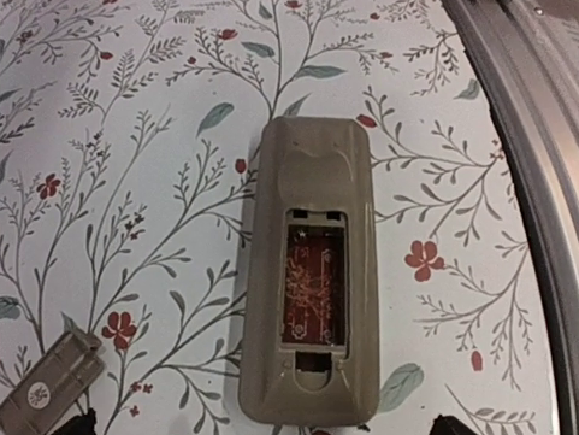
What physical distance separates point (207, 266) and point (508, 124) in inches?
7.54

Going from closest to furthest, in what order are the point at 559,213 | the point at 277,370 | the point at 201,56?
the point at 277,370, the point at 559,213, the point at 201,56

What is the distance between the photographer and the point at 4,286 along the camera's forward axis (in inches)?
6.19

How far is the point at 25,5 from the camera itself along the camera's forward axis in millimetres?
275

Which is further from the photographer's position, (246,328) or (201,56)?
(201,56)

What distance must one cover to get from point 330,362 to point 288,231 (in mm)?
50

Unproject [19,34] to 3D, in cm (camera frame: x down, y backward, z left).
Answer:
(-14.8, -25.3, 20.9)

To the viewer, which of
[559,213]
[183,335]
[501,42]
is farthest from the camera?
[501,42]

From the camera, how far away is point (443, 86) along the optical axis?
22.6 cm

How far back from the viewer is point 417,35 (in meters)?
0.250

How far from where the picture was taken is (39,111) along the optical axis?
0.210 m

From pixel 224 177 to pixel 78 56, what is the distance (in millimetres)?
149

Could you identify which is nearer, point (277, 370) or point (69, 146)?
point (277, 370)

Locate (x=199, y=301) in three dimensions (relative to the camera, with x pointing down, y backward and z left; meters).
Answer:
(0.034, -0.159, 0.036)

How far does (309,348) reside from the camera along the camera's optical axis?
132 mm

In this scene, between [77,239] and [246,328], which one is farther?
[77,239]

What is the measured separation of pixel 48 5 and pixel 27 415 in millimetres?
312

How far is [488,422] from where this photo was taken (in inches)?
5.41

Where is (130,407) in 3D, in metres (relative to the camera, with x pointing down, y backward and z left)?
(0.073, -0.137, 0.060)

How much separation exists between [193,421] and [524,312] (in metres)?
0.147

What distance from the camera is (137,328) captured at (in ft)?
0.500

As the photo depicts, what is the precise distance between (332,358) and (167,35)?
22.1 centimetres

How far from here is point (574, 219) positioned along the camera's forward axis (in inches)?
7.35
